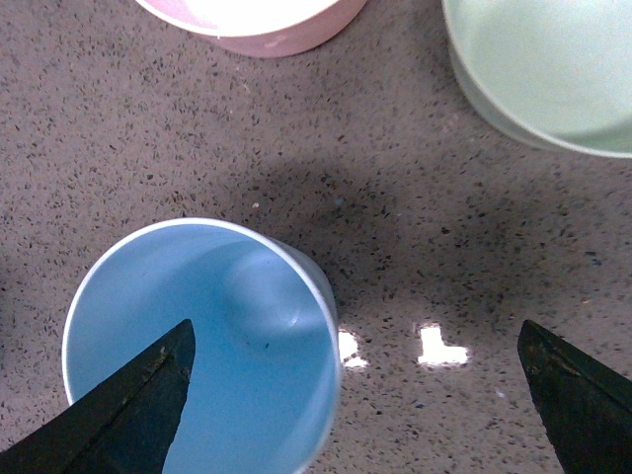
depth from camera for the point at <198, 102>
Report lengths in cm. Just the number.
18.2

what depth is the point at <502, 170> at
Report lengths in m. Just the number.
0.165

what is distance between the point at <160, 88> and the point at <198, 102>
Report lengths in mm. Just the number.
21

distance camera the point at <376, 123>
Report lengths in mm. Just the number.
172

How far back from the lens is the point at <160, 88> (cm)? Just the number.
18.5

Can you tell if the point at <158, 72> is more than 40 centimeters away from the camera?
no

